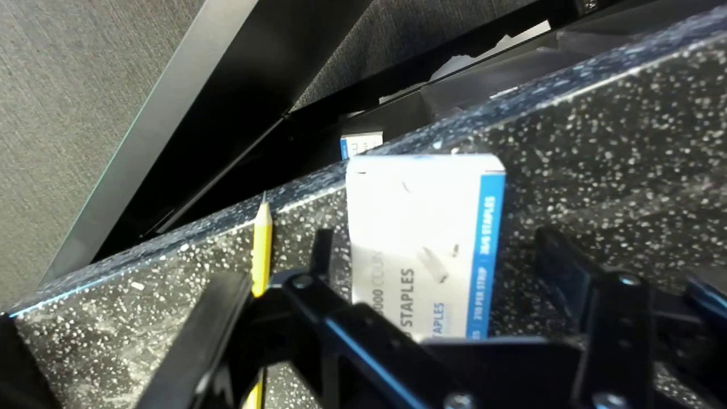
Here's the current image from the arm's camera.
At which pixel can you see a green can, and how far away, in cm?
The camera can't see the green can from here.

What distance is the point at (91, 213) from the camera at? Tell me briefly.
Close to 25.2 cm.

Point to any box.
(417, 227)

